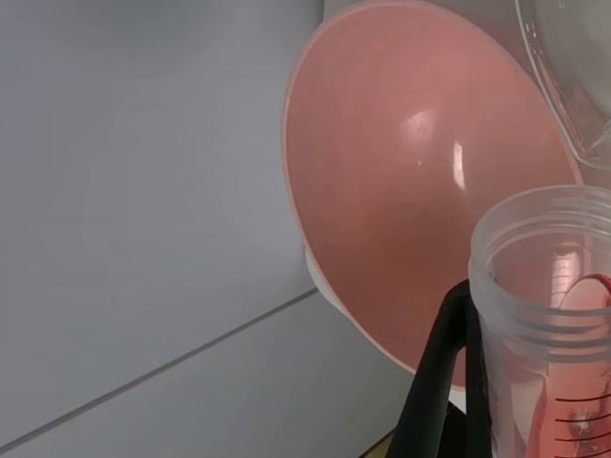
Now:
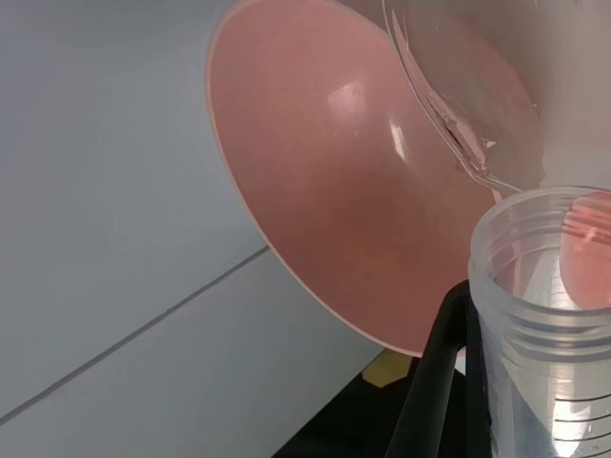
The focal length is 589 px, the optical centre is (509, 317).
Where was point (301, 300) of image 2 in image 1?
[323, 356]
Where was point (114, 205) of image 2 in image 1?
[164, 227]
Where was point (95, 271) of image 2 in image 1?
[133, 293]
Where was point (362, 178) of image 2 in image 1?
[418, 211]
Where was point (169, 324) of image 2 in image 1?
[193, 362]
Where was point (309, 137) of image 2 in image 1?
[372, 165]
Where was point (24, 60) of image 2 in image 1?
[112, 69]
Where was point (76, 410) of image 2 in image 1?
[85, 444]
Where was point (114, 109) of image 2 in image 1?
[182, 130]
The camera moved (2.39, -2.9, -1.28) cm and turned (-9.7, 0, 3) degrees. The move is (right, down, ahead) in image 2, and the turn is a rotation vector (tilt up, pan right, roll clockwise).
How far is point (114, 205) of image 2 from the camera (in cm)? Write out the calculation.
Same point in image 1: (164, 227)
Lens distortion: small
Corrected for the turn = (164, 227) rotated by (9.7, 0, -3) degrees = (143, 141)
Disparity in y = 141 - 205 = -64 px
Pixels from centre = 141 - 317 = -176 px
Depth = (focal length * move down - pixels from centre * move ahead) / disparity = (589 * (-2.9) - (-176) * (-1.28)) / (-64) = (-1708.1 - 225.28) / (-64) = -1933.38 / (-64) = 30.2 cm
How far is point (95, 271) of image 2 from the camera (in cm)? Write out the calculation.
Same point in image 1: (133, 293)
Lens distortion: small
Corrected for the turn = (133, 293) rotated by (9.7, 0, -3) degrees = (123, 212)
Disparity in y = 212 - 271 = -59 px
Pixels from centre = 212 - 317 = -105 px
Depth = (focal length * move down - pixels from centre * move ahead) / disparity = (589 * (-2.9) - (-105) * (-1.28)) / (-59) = (-1708.1 - 134.4) / (-59) = -1842.5 / (-59) = 31.2 cm
